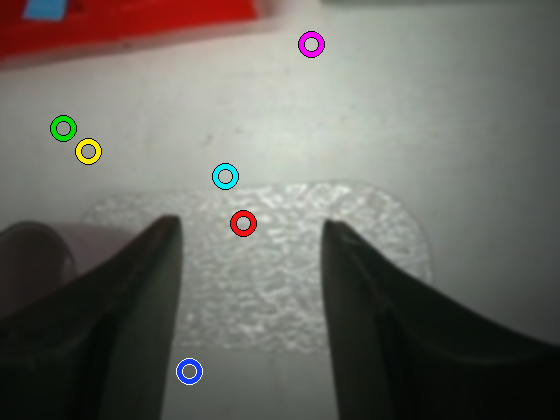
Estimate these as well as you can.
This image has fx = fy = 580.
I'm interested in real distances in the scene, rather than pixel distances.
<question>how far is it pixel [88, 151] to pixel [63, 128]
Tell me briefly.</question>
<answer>0.035 m or so.</answer>
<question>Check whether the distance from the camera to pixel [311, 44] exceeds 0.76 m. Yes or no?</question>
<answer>no</answer>
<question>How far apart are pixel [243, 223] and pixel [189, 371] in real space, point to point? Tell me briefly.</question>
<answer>Straight line: 0.120 m.</answer>
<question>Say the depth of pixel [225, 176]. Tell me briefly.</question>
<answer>Depth: 0.432 m.</answer>
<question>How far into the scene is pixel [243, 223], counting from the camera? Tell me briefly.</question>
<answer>About 0.426 m from the camera.</answer>
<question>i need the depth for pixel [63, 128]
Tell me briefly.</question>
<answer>That's 0.489 m.</answer>
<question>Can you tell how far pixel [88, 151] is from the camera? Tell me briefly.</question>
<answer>Somewhere near 0.480 m.</answer>
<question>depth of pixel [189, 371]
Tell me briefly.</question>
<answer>That's 0.443 m.</answer>
